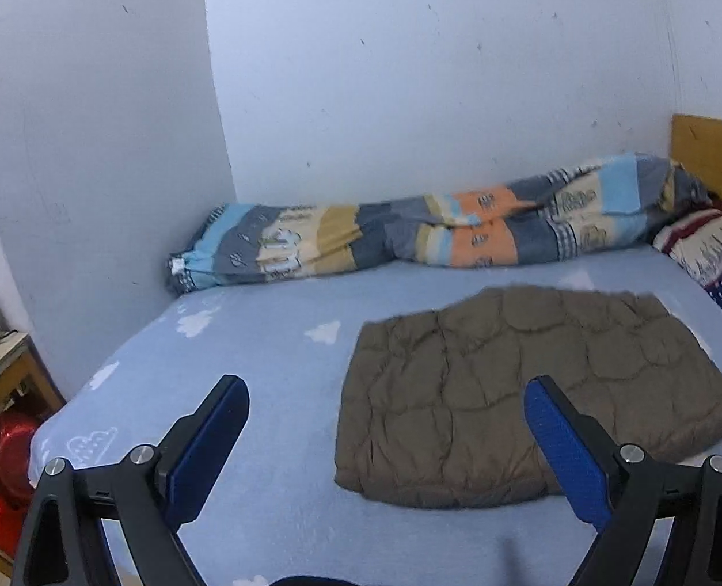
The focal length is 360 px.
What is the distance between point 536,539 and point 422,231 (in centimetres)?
76.6

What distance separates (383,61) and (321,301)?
0.92 meters

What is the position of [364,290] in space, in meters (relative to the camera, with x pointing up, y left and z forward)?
(0.006, -0.009, 0.878)

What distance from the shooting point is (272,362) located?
675 millimetres

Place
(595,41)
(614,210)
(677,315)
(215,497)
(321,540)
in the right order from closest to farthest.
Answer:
(321,540)
(215,497)
(677,315)
(614,210)
(595,41)

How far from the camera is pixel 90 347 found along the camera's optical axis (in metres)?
0.71

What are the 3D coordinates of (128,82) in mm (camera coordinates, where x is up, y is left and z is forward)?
(621, 725, 762)

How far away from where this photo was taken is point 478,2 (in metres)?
0.91

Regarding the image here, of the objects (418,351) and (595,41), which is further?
(595,41)

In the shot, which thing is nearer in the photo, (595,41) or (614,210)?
(614,210)

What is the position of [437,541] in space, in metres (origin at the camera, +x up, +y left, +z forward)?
(-0.282, -0.080, 0.320)

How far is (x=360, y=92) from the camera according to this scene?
3.853 ft

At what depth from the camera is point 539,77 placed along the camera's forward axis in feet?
3.33

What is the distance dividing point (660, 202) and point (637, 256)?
17.9cm

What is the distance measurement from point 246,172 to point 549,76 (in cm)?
129.4

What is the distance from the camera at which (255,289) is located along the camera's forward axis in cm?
98.4

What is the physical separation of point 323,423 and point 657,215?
102.8 cm

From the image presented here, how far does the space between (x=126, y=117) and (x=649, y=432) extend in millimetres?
1336

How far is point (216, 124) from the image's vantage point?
126.7cm

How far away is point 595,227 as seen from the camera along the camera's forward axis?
786 millimetres

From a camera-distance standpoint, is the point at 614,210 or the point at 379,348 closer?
the point at 379,348

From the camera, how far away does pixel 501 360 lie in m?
0.42

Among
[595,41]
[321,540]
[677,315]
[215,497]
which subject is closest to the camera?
[321,540]
